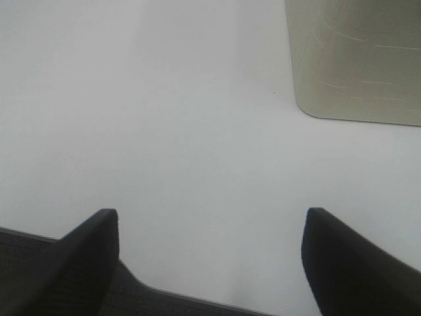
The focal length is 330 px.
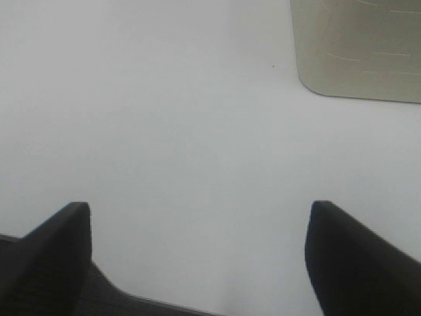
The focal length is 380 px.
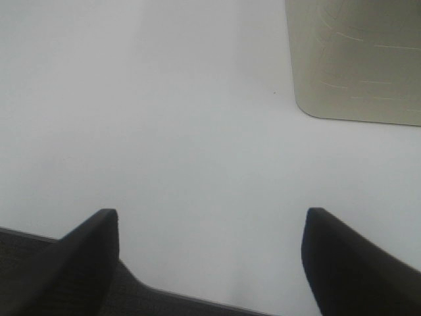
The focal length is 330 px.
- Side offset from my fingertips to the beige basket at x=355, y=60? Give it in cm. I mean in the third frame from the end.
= 14.8 to the right
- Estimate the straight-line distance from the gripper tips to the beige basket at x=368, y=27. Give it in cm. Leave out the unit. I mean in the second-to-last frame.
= 27.8
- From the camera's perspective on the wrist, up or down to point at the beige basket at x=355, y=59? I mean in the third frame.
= up
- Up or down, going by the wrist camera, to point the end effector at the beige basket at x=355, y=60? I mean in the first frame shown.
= up
